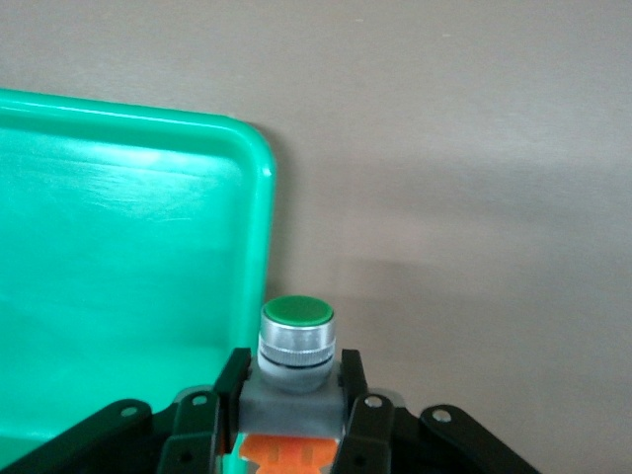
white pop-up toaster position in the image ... No white pop-up toaster in this image.
